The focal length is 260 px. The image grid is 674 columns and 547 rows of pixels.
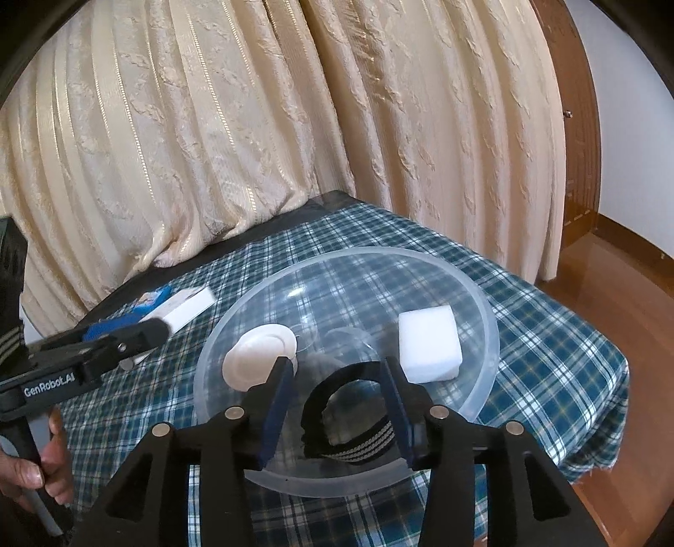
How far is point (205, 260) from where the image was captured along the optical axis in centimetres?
48.9

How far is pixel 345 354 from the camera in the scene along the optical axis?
0.665ft

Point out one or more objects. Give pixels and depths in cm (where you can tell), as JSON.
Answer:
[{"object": "checked cloth", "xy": [548, 337], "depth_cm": 14.9}, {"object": "black striped elastic band", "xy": [352, 415]}, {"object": "white sponge block", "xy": [430, 343], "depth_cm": 15.7}, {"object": "round white lid", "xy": [259, 356], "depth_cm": 19.3}, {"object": "clear plastic bowl", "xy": [485, 312]}]

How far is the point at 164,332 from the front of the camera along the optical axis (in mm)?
143

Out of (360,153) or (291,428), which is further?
(360,153)

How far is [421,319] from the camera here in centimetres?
17.5

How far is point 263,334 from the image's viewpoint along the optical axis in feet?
0.692

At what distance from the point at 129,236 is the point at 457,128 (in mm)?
993

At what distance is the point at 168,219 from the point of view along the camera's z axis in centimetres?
50.3

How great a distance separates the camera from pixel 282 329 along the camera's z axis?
208 millimetres

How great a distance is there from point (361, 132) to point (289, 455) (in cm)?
62.7

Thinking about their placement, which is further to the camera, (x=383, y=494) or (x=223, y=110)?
(x=223, y=110)

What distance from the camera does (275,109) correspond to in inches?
18.59

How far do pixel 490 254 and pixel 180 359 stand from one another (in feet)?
3.560

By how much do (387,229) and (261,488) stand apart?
34.3 cm

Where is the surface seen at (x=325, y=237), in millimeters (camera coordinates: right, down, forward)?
(-20, -91, 397)

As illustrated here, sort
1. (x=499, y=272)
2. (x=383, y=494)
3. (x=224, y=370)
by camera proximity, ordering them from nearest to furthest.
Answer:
(x=383, y=494) < (x=224, y=370) < (x=499, y=272)

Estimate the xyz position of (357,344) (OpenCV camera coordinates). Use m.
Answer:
(0.015, 0.039, 0.208)
